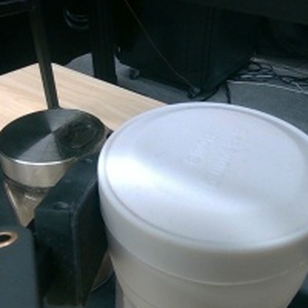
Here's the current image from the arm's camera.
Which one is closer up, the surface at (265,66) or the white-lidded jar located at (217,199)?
white-lidded jar located at (217,199)

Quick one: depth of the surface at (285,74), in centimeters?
234.2

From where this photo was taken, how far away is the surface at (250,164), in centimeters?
8.0

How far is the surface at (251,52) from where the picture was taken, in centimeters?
233.2

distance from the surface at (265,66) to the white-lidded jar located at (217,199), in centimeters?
253.6

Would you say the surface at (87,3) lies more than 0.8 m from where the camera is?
Yes.

